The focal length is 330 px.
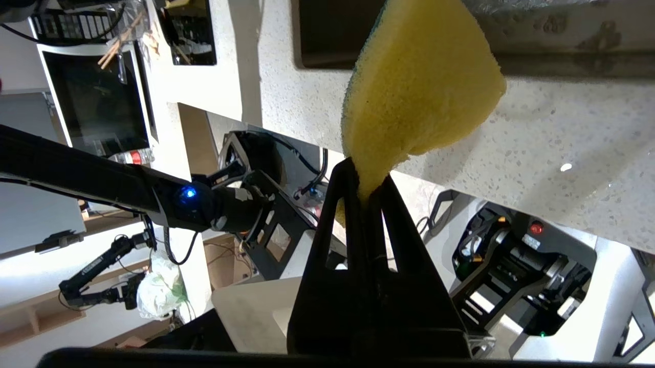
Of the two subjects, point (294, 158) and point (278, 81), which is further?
point (294, 158)

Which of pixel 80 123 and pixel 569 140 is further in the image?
pixel 80 123

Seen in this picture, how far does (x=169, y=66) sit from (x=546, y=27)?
90.4 cm

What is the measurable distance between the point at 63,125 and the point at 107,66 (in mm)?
262

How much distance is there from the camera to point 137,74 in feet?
3.785

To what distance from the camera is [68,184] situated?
409mm

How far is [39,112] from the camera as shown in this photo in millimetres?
1348

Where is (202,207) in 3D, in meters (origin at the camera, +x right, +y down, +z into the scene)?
(-0.210, 0.038, 0.553)

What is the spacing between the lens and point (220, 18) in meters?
0.604

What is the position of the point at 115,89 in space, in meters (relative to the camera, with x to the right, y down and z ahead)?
(-0.751, -0.337, 1.160)

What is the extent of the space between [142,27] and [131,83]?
247 millimetres

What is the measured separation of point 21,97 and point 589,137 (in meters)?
1.805

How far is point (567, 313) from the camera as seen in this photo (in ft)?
2.813

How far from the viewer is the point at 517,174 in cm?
25.6

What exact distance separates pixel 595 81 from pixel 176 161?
1276mm

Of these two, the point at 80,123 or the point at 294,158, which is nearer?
the point at 80,123

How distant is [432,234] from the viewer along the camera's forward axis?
3.644 feet

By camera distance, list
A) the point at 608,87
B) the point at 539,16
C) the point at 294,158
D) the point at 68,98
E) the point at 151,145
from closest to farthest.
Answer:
the point at 608,87 < the point at 539,16 < the point at 68,98 < the point at 151,145 < the point at 294,158

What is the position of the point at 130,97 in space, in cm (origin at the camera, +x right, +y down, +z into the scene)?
(-72.1, -32.0, 119.8)

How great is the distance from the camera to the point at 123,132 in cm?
125.1

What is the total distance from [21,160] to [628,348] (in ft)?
3.944

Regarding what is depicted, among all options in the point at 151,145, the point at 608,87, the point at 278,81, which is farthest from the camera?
the point at 151,145

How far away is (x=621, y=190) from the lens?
0.208 m
